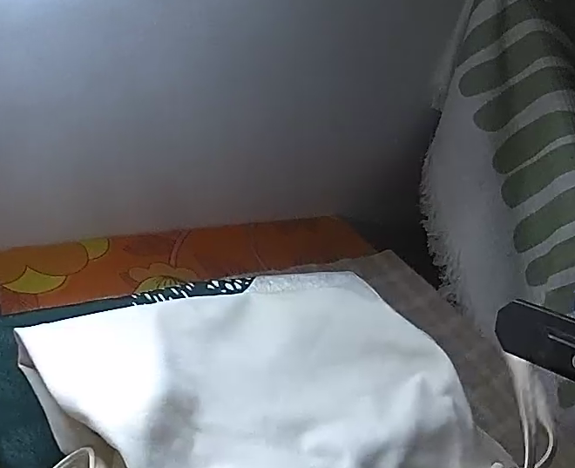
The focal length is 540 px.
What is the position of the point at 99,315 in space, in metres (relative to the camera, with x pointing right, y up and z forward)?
(-0.091, -0.040, 0.248)

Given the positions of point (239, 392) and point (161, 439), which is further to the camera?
point (239, 392)

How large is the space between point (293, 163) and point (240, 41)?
15.8cm

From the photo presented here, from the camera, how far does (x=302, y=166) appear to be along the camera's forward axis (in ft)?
1.850

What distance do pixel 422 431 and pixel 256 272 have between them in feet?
0.851

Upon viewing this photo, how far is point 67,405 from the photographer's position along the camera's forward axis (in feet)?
0.616

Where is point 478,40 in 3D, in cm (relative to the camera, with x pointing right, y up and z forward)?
(22.3, 21.6, 54.6)

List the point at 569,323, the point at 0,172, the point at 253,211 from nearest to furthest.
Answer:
the point at 569,323, the point at 0,172, the point at 253,211

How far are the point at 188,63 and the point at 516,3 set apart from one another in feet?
1.276

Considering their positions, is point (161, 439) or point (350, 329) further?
point (350, 329)

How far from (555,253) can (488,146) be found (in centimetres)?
13.3

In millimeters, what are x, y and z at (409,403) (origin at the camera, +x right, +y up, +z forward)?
(69, -87, 272)

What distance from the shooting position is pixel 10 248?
38.7 centimetres

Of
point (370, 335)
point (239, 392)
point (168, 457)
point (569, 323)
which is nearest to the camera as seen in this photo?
point (569, 323)

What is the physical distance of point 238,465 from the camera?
209 millimetres

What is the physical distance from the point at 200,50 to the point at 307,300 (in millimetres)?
218

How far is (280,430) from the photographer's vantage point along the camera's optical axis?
0.239 metres

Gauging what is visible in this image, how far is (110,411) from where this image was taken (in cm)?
18.9

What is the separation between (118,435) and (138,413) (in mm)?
16

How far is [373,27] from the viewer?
51.6 cm

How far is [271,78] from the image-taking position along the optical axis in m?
0.471

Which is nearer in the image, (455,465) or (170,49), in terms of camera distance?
(455,465)

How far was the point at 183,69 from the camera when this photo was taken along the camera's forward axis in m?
0.409
